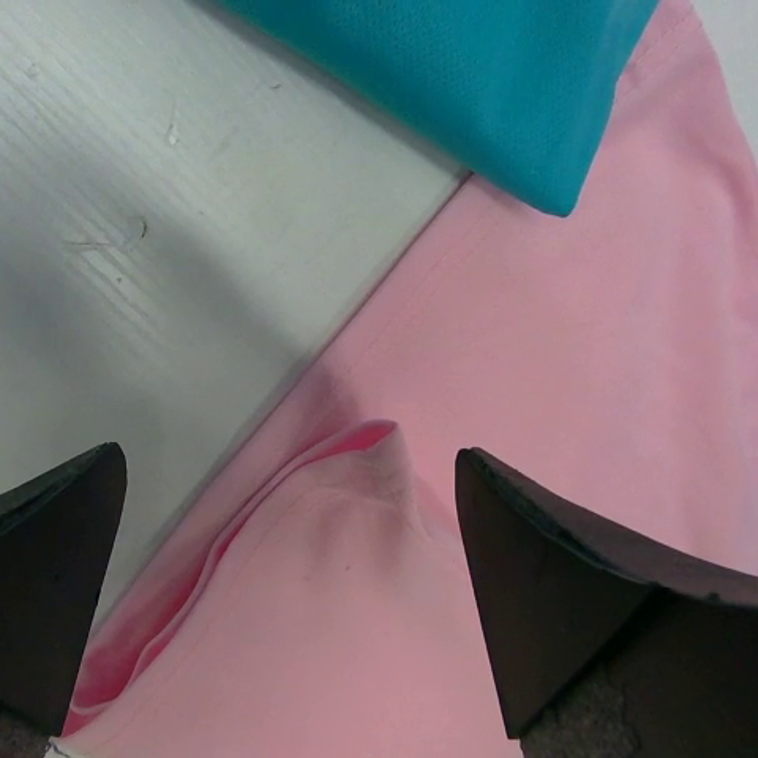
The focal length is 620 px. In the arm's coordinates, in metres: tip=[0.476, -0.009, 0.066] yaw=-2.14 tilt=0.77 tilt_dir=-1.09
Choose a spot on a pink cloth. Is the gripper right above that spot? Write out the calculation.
Pink cloth: at (619, 348)
Spot straight below the gripper: (233, 410)
Error right in the image ≈ 0.161 m
Error up in the image ≈ 0.008 m
Image right, in the arm's axes = (cos(yaw), sin(yaw)) = (cos(-2.14), sin(-2.14)) = (-0.539, -0.842)
Image up, in the arm's axes = (-sin(yaw), cos(yaw)) = (0.842, -0.539)
Move = error right × image right + error up × image up = 0.161 × (-0.539, -0.842) + 0.008 × (0.842, -0.539) = (-0.080, -0.140) m
Goal = tip + move = (0.476, -0.009) + (-0.080, -0.140) = (0.396, -0.149) m
Distance to move = √((-0.080)² + (-0.140)²) = 0.161 m
Lined up (within 0.02 m)? 0.161 ≥ 0.02, so no
